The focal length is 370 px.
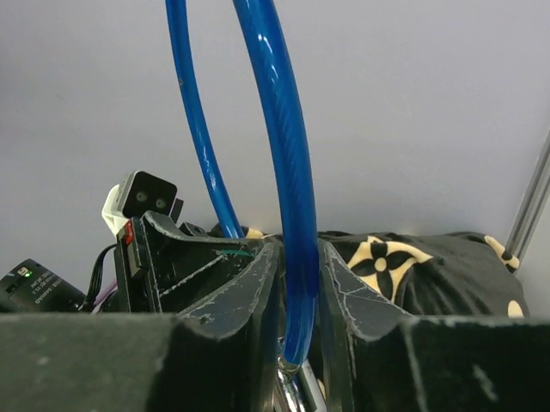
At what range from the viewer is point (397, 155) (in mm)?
650

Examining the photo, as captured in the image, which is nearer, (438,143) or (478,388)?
(478,388)

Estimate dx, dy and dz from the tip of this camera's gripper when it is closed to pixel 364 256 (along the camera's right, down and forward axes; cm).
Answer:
(12.7, 5.9, 40.4)

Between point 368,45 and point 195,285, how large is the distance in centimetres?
48.4

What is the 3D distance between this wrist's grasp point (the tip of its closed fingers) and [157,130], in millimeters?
473

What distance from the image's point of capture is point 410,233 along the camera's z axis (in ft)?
2.380

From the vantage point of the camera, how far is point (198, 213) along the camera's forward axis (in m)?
0.630

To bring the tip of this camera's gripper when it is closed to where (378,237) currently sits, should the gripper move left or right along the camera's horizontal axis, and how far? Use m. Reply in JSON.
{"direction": "right", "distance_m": 0.160}

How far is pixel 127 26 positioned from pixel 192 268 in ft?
1.337

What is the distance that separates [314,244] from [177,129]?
48.8cm

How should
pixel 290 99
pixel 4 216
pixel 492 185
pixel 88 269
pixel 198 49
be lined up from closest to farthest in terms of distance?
pixel 290 99 < pixel 198 49 < pixel 4 216 < pixel 88 269 < pixel 492 185

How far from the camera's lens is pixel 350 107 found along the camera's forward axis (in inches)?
23.66

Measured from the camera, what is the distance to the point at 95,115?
0.543 metres

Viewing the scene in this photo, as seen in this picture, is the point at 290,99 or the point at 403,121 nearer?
the point at 290,99

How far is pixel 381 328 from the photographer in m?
0.067

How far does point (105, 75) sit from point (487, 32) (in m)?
0.595

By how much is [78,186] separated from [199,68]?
25.5 cm

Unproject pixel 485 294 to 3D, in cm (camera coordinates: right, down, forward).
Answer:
(32.3, 13.7, 54.4)

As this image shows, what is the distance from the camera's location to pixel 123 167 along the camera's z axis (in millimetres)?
580

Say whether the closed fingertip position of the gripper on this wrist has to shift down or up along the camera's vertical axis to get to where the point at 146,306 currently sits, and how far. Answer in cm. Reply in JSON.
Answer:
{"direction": "down", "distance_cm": 4.7}

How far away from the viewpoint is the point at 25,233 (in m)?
0.596

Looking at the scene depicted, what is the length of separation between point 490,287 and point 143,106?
1.949 feet

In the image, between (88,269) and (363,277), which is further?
(88,269)

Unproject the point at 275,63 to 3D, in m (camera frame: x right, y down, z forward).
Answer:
(0.000, -0.041, 0.109)

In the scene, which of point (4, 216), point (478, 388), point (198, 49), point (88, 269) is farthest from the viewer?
point (88, 269)

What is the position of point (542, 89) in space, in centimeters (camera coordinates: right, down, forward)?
(49.2, -21.4, 64.1)

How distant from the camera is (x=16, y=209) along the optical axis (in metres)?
0.578
